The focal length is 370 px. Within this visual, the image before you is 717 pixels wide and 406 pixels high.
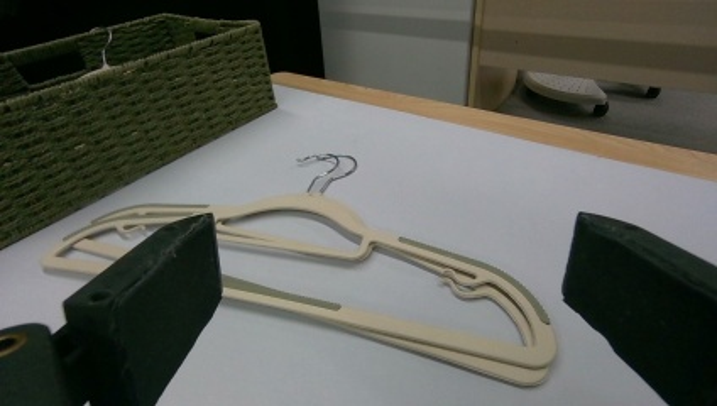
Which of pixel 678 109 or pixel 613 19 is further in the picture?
pixel 678 109

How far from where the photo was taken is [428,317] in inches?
9.78

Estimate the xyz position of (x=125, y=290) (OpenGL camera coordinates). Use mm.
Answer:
(-38, -14, -60)

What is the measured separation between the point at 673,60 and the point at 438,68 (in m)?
0.754

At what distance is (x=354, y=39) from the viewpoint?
5.316 ft

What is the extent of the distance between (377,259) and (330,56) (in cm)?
161.8

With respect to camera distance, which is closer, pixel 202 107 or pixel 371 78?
pixel 202 107

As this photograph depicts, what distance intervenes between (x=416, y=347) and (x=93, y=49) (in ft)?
2.094

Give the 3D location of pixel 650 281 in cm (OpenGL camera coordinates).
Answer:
(5.4, -1.5, -6.7)

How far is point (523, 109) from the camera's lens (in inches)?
70.22

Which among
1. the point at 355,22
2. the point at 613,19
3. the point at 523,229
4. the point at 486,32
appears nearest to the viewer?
the point at 523,229

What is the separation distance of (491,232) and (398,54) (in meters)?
1.417

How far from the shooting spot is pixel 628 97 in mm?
1782

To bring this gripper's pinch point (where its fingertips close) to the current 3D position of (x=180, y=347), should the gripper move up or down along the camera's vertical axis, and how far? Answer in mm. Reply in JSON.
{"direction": "down", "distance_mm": 23}

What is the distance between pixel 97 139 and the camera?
0.381 m

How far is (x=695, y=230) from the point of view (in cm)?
28.5

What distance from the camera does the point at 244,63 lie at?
1.598 feet

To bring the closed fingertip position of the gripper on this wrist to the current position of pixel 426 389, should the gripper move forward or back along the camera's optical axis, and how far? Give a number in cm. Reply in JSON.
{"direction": "forward", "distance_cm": 9.8}

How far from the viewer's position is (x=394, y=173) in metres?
0.389

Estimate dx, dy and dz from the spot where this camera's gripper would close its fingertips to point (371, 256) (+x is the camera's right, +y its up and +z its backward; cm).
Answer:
(0.2, -3.7, -18.6)

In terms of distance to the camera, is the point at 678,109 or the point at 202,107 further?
the point at 678,109

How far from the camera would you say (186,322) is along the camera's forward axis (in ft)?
0.252

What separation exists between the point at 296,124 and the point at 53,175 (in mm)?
273

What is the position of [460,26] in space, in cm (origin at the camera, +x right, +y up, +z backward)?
(38.8, 66.5, -137.8)

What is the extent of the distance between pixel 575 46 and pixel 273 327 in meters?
1.413

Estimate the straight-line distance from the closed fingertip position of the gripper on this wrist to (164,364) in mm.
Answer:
67

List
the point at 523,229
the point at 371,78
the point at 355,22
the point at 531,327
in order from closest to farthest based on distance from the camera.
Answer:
the point at 531,327
the point at 523,229
the point at 355,22
the point at 371,78
